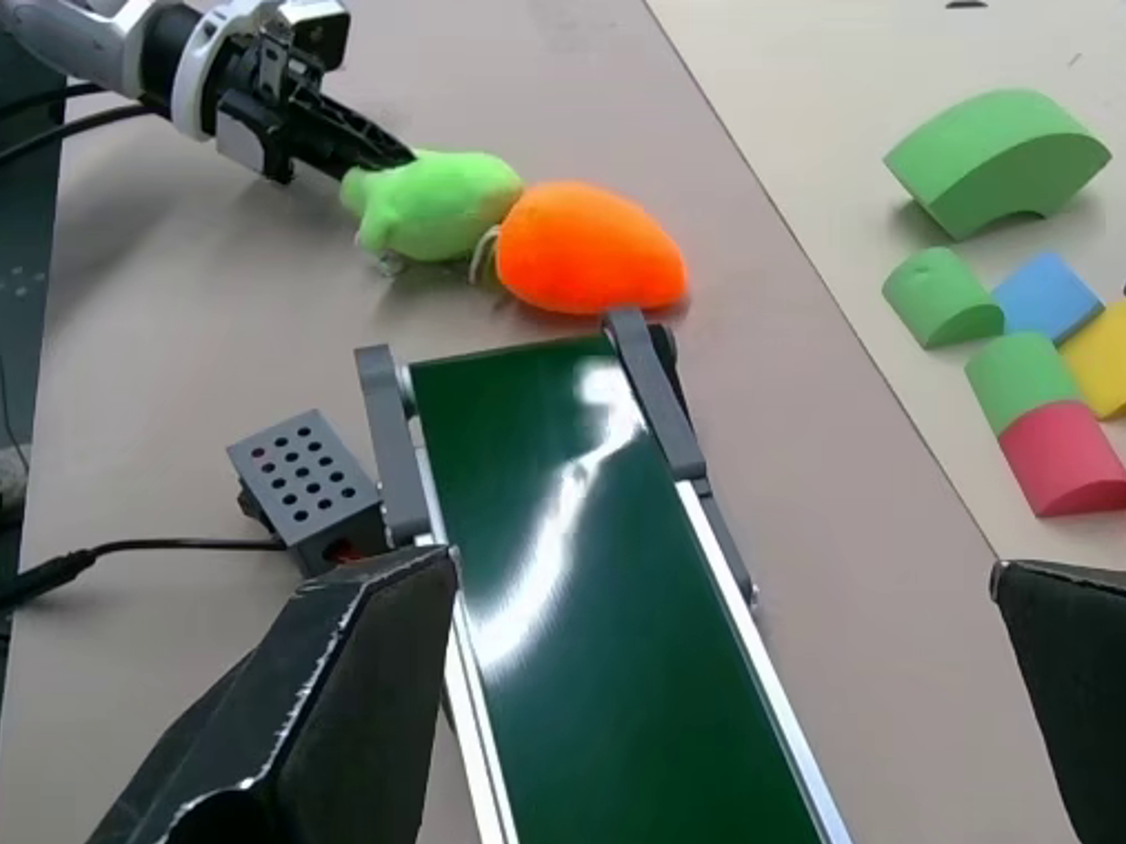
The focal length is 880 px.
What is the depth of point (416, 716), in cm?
8.5
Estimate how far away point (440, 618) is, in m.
0.093
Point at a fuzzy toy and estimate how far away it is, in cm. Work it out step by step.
Pixel: (425, 209)
Edges: (345, 206), (511, 206)
Apparent size = 511 - 345 = 166 px
True size ≈ 8.7 cm
Depth = focal length · true size / apparent size = 880 · 8.7 / 166 = 46.1 cm
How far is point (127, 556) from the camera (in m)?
0.353
